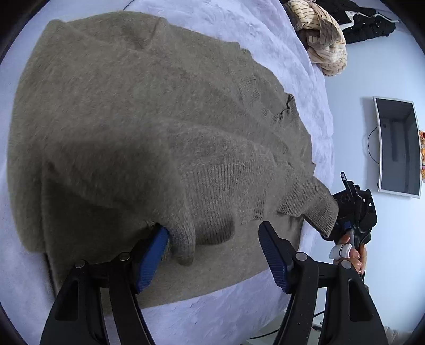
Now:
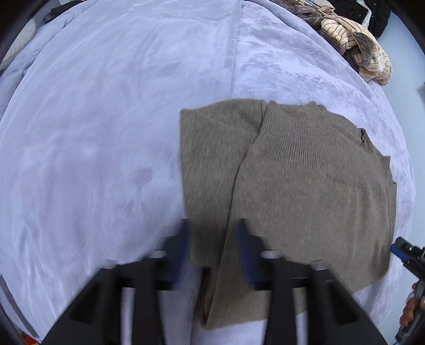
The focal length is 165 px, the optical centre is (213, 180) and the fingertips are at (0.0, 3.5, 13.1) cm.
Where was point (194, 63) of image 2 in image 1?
out of view
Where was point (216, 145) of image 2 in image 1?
[67, 64]
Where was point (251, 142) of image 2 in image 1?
[121, 59]
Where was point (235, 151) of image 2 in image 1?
[91, 71]
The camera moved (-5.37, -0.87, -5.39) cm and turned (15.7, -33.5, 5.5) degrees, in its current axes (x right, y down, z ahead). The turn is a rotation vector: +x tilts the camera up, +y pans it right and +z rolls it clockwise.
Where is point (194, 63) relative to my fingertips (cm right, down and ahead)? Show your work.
Same point in image 1: out of view, so can't triangulate
Estimated depth ≈ 18.9 cm
Right of the camera ≈ -2.6 cm
Down from the camera ≈ -16.4 cm
From the fingertips = (right, down, depth) − fingertips = (-2.6, -16.4, 18.9) − (0.0, 3.5, 13.1) = (-2.6, -19.9, 5.8) cm
Would closing now pinch that exact spot? no
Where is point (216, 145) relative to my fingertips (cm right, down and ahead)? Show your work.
Same point in image 1: (67, 64)
Lens distortion: too large to triangulate
Estimated depth ≈ 16.7 cm
Right of the camera = (x − centre x) × depth ÷ focal length = (216 − 213) × 16.7 ÷ 165 = 0.3 cm
Down from the camera = (y − centre y) × depth ÷ focal length = (145 − 180) × 16.7 ÷ 165 = -3.5 cm
From the fingertips = (right, down, depth) − fingertips = (0.3, -3.5, 16.7) − (0.0, 3.5, 13.1) = (0.3, -7.0, 3.6) cm
Would closing now pinch that exact spot? no
